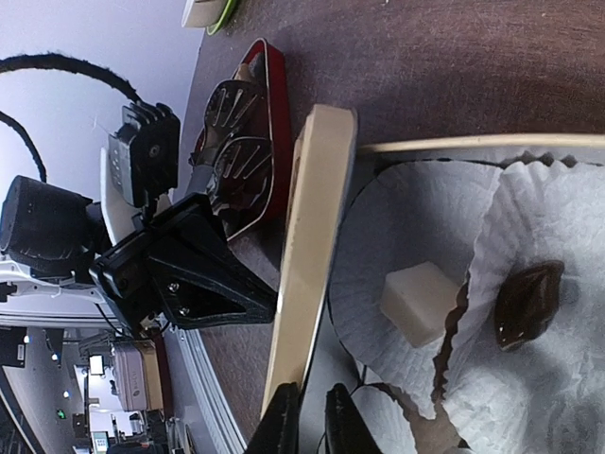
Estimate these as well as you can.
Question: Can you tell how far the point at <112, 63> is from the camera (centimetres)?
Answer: 56.1 cm

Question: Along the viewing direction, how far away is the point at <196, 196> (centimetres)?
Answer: 21.9 cm

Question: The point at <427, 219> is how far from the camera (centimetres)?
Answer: 12.0 cm

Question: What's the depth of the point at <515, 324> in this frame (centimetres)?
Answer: 8.2 cm

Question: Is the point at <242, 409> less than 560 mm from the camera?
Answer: Yes

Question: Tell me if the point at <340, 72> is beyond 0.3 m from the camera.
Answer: No

